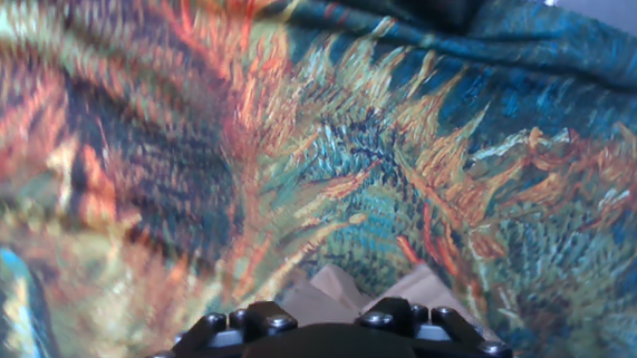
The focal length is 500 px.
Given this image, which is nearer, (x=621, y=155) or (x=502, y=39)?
(x=502, y=39)

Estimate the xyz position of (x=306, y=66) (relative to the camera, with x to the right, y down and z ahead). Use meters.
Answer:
(-0.011, -0.098, 0.438)

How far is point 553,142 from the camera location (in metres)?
0.469

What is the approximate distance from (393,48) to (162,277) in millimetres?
282

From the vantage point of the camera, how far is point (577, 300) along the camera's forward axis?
0.484m

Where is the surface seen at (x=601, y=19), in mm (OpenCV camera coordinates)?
(253, -142, 439)

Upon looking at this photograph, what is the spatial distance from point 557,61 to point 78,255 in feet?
1.435

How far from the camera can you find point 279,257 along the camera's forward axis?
44.8cm

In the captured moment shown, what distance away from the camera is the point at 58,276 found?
43.0 cm

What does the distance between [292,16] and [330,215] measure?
0.573ft

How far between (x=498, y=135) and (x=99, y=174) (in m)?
0.351

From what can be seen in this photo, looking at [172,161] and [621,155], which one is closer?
[172,161]

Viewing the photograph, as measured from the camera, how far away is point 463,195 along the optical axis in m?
0.464

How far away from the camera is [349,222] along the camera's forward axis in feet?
1.491

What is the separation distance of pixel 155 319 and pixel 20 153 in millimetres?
175

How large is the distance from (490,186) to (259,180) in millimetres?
214

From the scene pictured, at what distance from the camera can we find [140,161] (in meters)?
0.430

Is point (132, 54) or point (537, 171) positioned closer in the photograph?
point (132, 54)

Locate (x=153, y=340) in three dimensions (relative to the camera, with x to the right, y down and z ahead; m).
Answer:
(-0.141, 0.138, 0.442)

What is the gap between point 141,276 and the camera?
0.438 metres

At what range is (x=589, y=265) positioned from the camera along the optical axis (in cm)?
48.3
